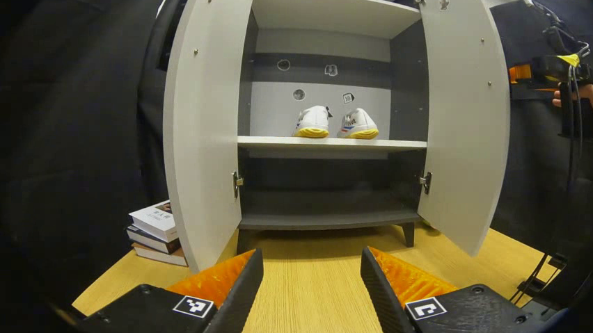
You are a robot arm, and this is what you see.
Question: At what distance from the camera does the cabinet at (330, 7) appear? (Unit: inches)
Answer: 17.7 inches.

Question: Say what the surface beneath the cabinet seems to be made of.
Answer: Light wood or wood-look laminate

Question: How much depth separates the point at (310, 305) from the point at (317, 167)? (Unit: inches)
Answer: 13.4 inches.

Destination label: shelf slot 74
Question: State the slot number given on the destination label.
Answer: The slot number is 74.

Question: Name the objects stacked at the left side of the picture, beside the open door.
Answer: They are books.

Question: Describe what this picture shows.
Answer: An open cabinet with a pair of white shoes on its shelf stands on a wood-look surface, with a stack of books to the left and gripper fingers in the foreground.

